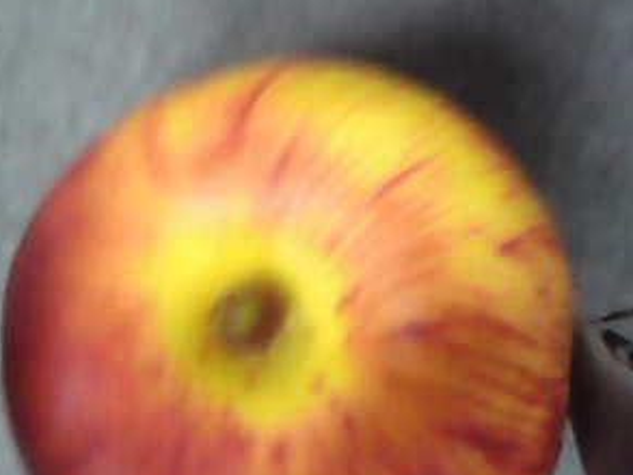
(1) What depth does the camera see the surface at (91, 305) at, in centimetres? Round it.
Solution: I'd estimate 11 centimetres.
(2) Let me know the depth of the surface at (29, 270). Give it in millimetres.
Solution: 118 millimetres from the camera.
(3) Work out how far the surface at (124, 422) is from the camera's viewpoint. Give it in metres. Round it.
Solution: The surface at (124, 422) sits about 0.11 metres away.
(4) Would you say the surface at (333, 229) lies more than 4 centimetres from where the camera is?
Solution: Yes.
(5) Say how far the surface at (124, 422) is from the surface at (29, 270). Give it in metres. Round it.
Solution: It comes to 0.02 metres.
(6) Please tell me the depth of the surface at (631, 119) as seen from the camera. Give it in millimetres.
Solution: Maybe 169 millimetres.
